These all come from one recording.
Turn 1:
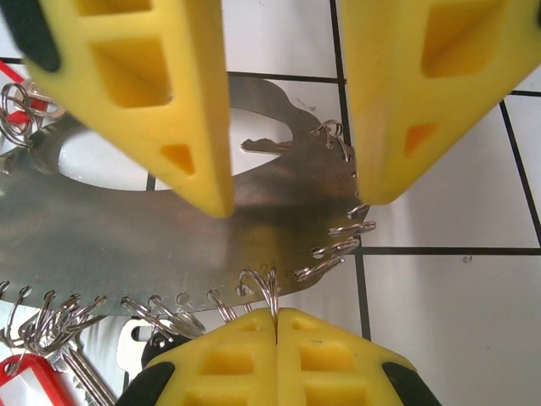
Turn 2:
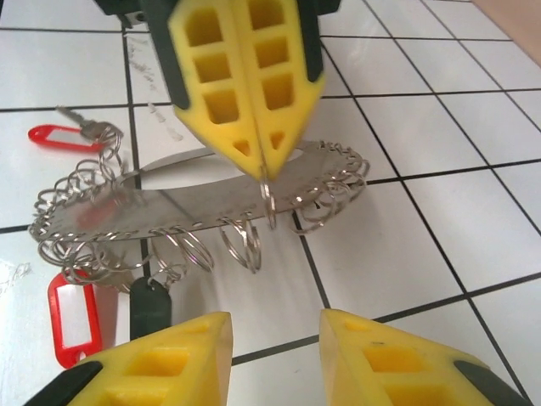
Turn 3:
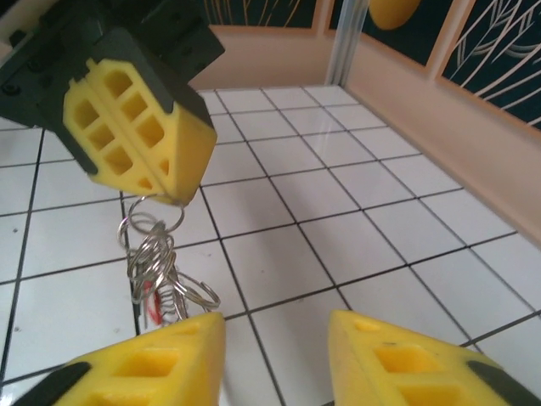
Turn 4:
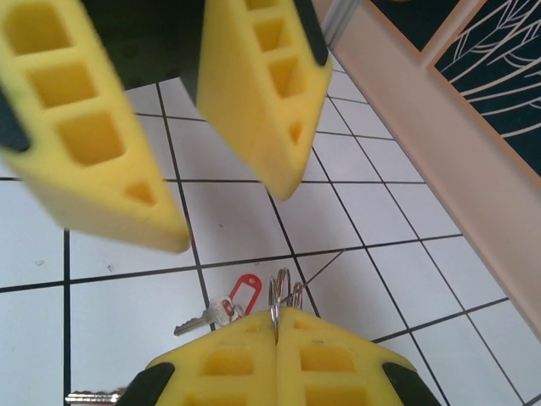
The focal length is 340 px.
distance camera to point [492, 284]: 17.5 inches
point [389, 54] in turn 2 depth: 14.9 inches
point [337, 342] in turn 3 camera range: 3.3 inches
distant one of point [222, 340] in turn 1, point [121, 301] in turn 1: point [121, 301] in turn 1
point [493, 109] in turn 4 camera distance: 19.5 inches
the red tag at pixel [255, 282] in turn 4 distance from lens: 12.0 inches
